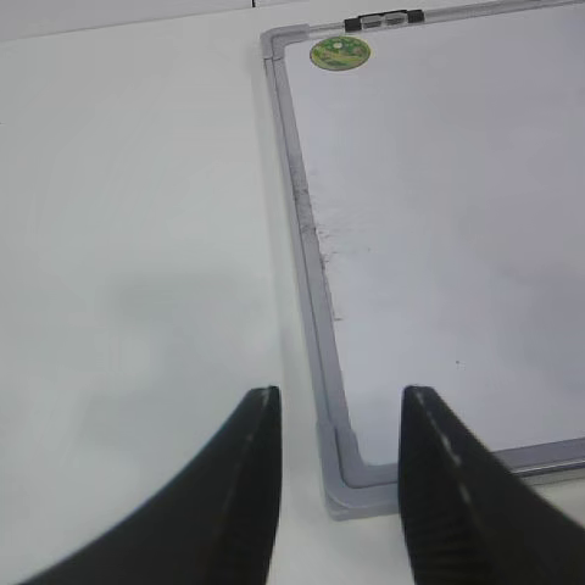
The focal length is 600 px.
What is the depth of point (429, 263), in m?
0.392
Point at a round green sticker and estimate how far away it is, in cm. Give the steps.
Position in the image: (338, 54)
Edges: (311, 53), (369, 53)
Span in the image = 369 - 311 = 58 px
Actual span ≈ 5.3 cm
Depth = focal length · actual span / span in the image = 600 · 5.3 / 58 = 54.8 cm
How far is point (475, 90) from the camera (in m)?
0.502
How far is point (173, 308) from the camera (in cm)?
39.1
